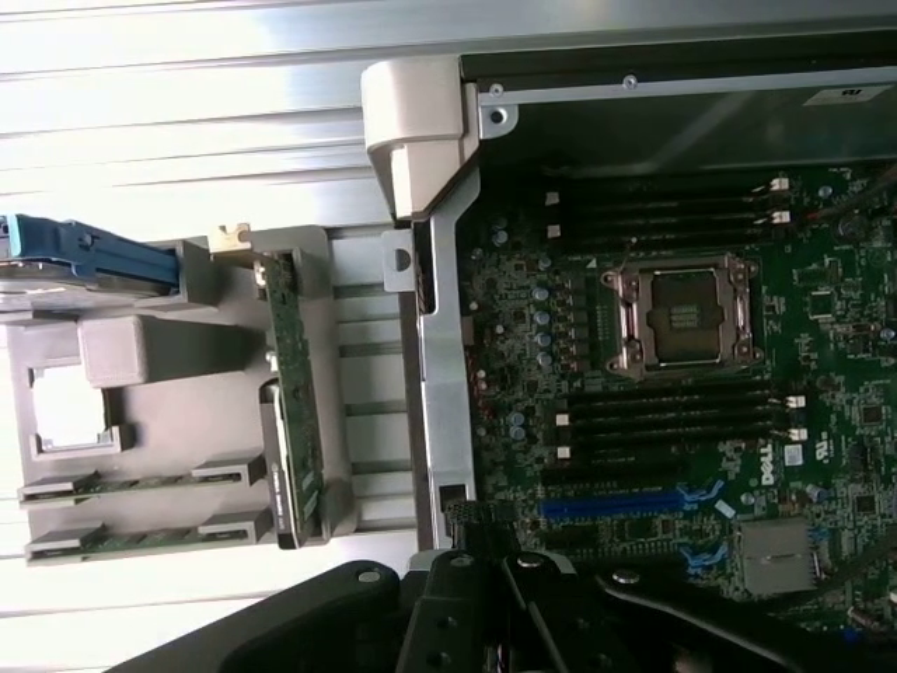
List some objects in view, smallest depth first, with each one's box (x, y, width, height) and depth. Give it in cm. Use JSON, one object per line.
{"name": "green expansion card", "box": [259, 255, 63, 293], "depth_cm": 29.4}
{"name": "open computer chassis", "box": [363, 29, 534, 603], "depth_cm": 34.9}
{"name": "CPU chip", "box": [601, 255, 161, 125], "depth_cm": 35.1}
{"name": "green motherboard", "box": [458, 164, 439, 466], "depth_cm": 35.3}

